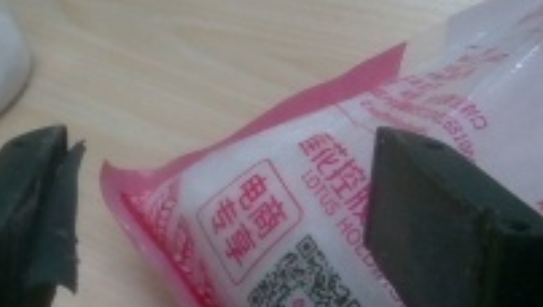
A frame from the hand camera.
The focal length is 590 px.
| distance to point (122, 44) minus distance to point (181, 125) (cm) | 3.4 |
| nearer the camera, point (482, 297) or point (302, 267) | point (482, 297) |
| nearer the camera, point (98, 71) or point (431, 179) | point (431, 179) |
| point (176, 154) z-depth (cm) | 20.7 |
